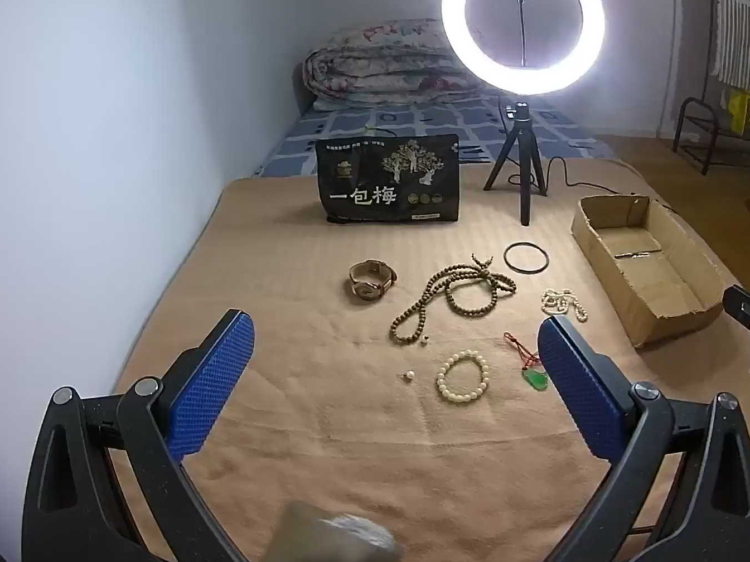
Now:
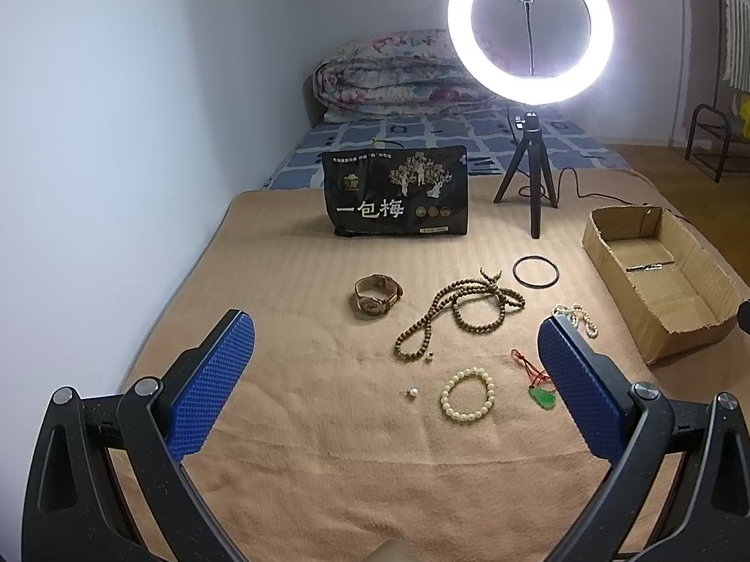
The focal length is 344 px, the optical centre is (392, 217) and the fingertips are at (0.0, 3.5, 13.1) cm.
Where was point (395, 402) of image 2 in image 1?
[392, 384]
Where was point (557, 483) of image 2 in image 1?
[551, 461]
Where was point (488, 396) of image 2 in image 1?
[483, 377]
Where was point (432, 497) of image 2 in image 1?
[432, 476]
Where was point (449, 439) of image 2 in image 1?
[446, 419]
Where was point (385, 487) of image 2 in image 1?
[385, 467]
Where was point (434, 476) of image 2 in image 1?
[433, 456]
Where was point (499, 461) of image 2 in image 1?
[494, 441]
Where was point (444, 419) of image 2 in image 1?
[440, 400]
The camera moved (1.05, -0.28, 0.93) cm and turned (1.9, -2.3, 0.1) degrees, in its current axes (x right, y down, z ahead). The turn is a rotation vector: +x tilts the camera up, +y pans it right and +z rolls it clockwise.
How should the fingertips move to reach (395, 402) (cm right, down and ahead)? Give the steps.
Match in image 1: (392, 384)
Lens distortion: noticeable, but triangulation still works here
Without the rotation = (392, 384) rotated by (-1.9, 2.3, -0.1) degrees = (406, 398)
Shift in x = 406 - 395 = 11 px
Pixels from centre = 406 - 392 = 14 px
Depth = (focal length * move right - pixels from centre * move ahead) / shift = (344 * 1.05 - 14 * 0.93) / 11 = (361.2 - 13.02) / 11 = 348.18 / 11 = 31.7 cm
Right of the camera ~ 0.3 cm
Down from the camera ~ 19.1 cm
From the fingertips = (right, down, depth) - fingertips = (0.3, 19.1, 31.7) - (0.0, 3.5, 13.1) = (0.3, 15.6, 18.6) cm
Is that point where the fingertips would close? no
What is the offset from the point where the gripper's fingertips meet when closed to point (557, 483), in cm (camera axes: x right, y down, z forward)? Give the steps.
Match in image 1: (551, 461)
Lens distortion: too large to triangulate
Depth ~ 21.3 cm
Right of the camera ~ 15.0 cm
Down from the camera ~ 24.2 cm
From the fingertips = (right, down, depth) - fingertips = (15.0, 24.2, 21.3) - (0.0, 3.5, 13.1) = (15.0, 20.7, 8.2) cm
Is that point where the fingertips would close? no
